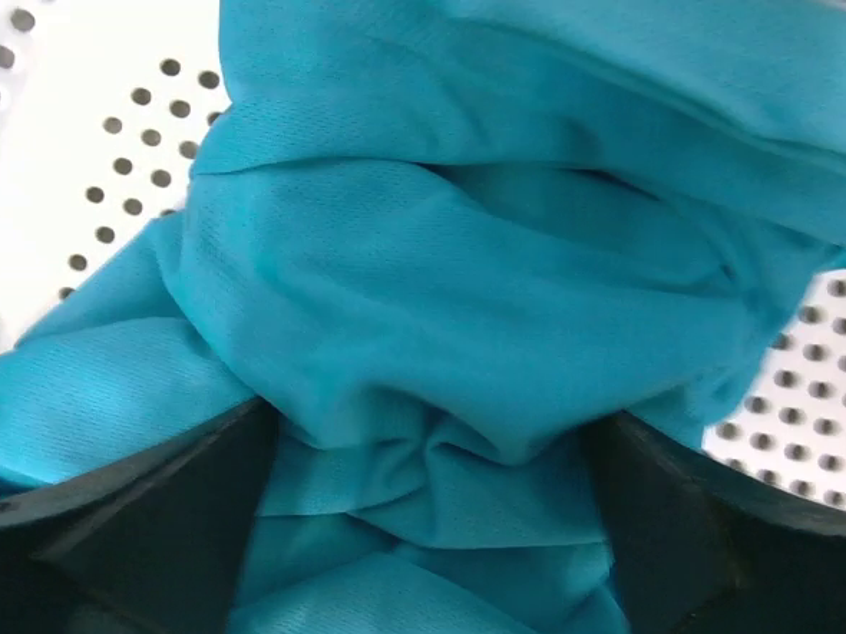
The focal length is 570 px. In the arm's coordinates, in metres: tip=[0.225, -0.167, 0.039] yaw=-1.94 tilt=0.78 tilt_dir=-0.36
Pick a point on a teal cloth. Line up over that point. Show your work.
Teal cloth: at (476, 228)
Going straight down, the gripper lands at: (428, 411)
Error right in the picture ≈ 0.011 m
Error up in the picture ≈ 0.045 m
Picture right, in the arm's axes = (cos(yaw), sin(yaw)) = (cos(-1.94), sin(-1.94)) = (-0.361, -0.933)
Picture up, in the arm's axes = (-sin(yaw), cos(yaw)) = (0.933, -0.361)
Move = error right × picture right + error up × picture up = 0.011 × (-0.361, -0.933) + 0.045 × (0.933, -0.361) = (0.038, -0.027) m
Goal = tip + move = (0.225, -0.167) + (0.038, -0.027) = (0.263, -0.194) m
Distance to move = √(0.038² + (-0.027)²) = 0.047 m
Lined up to begin with (within 0.02 m)? 0.047 ≥ 0.02, so no
